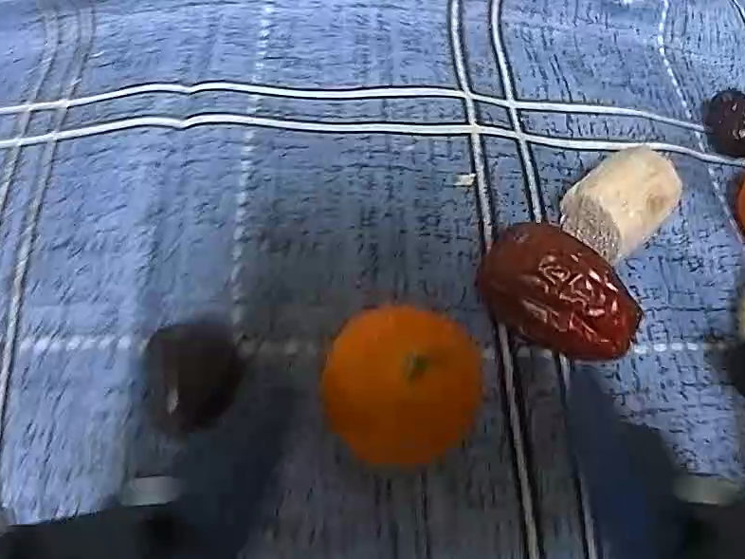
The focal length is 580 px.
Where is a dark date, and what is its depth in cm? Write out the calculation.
Position in the image: (549, 287)
Edge pixels: (490, 249), (632, 341)
Apparent span = √((632 - 490)² + (341 - 249)²) = 169 px
Real span ≈ 4.3 cm
Distance = focal length · real span / apparent span = 580 · 4.3 / 169 = 14.8 cm
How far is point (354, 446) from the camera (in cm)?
11.8
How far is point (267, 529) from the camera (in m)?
0.12
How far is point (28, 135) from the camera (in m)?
0.16
